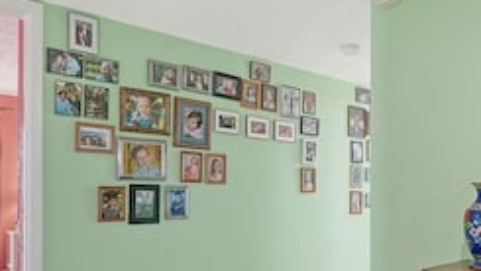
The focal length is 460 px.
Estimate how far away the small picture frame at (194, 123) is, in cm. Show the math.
Edge pixels: (192, 98), (192, 149)
Physical span: about 34.9 cm
Span in the image = 149 - 98 = 51 px
Depth = focal length * physical span / span in the image = 460 * 34.9 / 51 = 314.8 cm
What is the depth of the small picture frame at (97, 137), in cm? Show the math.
Edge pixels: (74, 138), (116, 138)
Physical span: about 25.0 cm
Span in the image = 116 - 74 = 42 px
Depth = focal length * physical span / span in the image = 460 * 25.0 / 42 = 273.8 cm
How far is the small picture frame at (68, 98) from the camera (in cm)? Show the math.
Edge pixels: (68, 80), (68, 117)
Physical span: about 20.9 cm
Span in the image = 117 - 80 = 37 px
Depth = focal length * physical span / span in the image = 460 * 20.9 / 37 = 259.8 cm
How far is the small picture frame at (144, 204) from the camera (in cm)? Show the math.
Edge pixels: (144, 183), (144, 224)
Physical span: about 26.7 cm
Span in the image = 224 - 183 = 41 px
Depth = focal length * physical span / span in the image = 460 * 26.7 / 41 = 299.6 cm
